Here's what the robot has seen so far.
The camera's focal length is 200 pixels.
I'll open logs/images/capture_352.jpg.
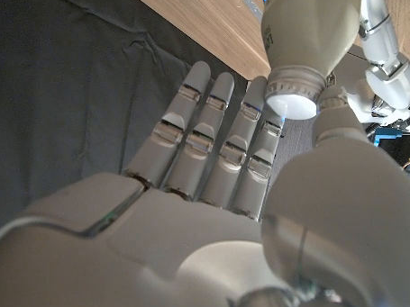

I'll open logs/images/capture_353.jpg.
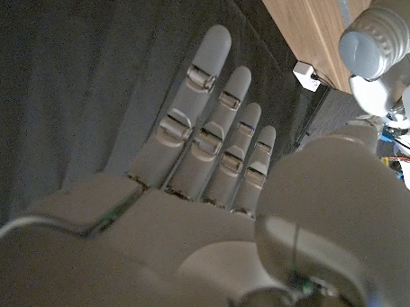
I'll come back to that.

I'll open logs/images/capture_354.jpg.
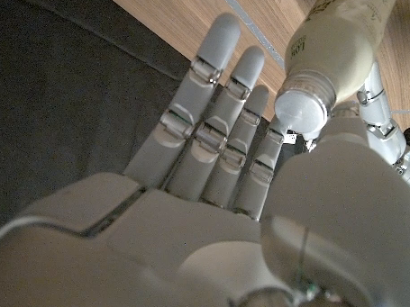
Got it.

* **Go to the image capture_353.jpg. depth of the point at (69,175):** 55.7 cm
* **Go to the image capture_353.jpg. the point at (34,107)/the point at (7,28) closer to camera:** The point at (7,28)
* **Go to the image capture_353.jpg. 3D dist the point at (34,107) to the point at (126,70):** 19.3 cm
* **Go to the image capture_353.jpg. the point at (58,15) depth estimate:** 42.5 cm
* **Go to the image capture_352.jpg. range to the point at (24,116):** 42.4 cm
